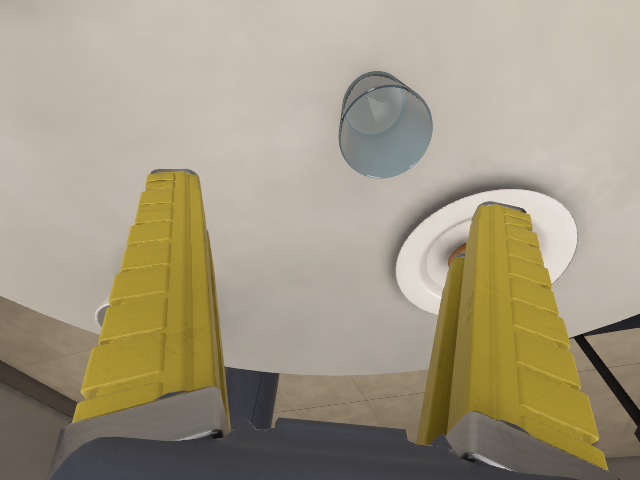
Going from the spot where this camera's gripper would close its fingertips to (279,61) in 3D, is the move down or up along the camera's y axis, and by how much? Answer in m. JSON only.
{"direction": "up", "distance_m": 0.158}

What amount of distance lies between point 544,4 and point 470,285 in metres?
0.290

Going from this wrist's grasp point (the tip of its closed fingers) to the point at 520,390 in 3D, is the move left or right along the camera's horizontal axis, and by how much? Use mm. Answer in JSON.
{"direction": "right", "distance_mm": 35}

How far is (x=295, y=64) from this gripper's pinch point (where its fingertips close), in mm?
207

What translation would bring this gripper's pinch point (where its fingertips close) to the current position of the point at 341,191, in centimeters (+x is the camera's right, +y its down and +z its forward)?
(1.9, -5.0, 21.1)

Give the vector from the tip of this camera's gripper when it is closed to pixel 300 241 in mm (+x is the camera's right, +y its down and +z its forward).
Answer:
(-34, 10, 260)

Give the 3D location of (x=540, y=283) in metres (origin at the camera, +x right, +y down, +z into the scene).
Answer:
(0.067, 0.013, 0.091)

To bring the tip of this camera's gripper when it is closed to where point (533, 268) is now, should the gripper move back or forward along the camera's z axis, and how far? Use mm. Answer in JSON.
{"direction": "back", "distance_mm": 51}

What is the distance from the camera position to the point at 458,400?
6.8 cm

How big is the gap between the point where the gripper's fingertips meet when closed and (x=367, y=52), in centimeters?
20.7

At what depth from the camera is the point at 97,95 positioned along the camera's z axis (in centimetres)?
30.4

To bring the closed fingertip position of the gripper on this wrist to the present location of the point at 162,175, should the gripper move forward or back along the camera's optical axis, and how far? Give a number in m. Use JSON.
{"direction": "back", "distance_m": 0.025}

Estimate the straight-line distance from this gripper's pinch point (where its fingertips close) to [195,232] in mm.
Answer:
69

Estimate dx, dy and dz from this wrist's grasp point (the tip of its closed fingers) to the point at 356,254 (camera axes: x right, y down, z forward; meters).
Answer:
(0.044, 0.028, 0.269)

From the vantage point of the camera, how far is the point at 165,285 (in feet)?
0.251

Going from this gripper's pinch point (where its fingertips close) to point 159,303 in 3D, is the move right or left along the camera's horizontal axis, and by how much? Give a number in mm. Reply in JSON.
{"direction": "left", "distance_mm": 46}

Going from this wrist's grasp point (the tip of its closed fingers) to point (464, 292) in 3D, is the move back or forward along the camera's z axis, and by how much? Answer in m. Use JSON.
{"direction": "back", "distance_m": 0.047}

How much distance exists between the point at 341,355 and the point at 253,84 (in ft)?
1.557

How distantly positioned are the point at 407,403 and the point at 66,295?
2350mm

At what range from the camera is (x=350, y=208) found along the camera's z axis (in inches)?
14.61
